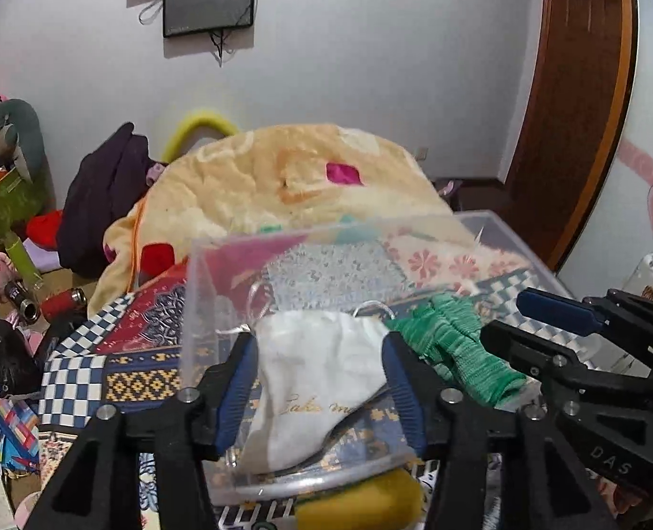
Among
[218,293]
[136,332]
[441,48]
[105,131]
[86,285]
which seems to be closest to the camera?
[218,293]

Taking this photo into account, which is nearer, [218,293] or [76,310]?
[218,293]

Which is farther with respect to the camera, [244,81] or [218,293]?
[244,81]

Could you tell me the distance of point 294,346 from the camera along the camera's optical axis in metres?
0.17

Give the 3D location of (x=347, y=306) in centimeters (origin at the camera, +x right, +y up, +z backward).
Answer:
(1.8, -3.6, -24.8)

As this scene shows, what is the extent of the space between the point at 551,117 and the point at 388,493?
2.30m

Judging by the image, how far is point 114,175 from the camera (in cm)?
57.1

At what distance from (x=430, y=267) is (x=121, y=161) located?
76.8cm

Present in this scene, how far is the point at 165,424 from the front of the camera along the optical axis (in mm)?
60

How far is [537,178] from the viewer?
5.528 feet

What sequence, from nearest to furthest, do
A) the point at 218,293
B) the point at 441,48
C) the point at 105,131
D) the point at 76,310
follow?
the point at 218,293, the point at 76,310, the point at 105,131, the point at 441,48

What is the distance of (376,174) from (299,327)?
601 millimetres

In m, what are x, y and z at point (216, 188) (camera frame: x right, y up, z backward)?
(-0.245, 0.170, -0.605)

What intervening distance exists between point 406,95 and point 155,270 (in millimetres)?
1571

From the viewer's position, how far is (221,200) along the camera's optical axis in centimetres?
59.3

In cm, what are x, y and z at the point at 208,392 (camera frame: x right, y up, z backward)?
(-3.6, -3.9, -7.9)

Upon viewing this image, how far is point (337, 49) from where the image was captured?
1161 millimetres

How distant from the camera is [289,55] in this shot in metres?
1.12

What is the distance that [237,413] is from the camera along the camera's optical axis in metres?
0.08

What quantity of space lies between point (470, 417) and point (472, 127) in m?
2.14

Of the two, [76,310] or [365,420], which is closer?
[365,420]

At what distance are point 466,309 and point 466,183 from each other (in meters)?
2.15

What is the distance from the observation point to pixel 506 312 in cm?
25.0
